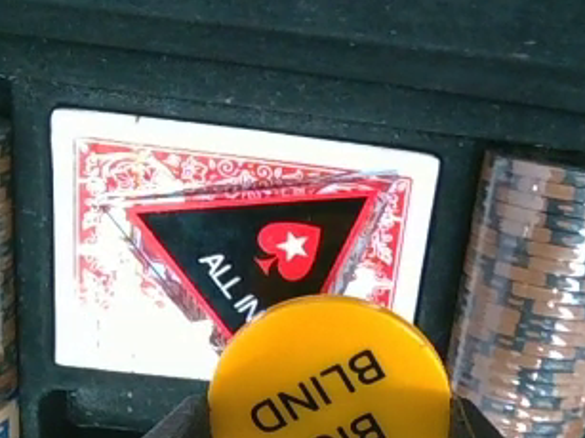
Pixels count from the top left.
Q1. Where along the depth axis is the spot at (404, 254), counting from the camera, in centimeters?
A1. 18.3 cm

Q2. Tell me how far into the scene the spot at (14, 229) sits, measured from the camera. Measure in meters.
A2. 0.188 m

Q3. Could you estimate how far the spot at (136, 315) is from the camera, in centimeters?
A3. 19.0 cm

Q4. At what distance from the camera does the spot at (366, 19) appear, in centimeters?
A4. 13.8 cm

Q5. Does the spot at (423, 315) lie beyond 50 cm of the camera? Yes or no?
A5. No

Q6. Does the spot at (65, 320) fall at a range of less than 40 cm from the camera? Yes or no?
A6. Yes

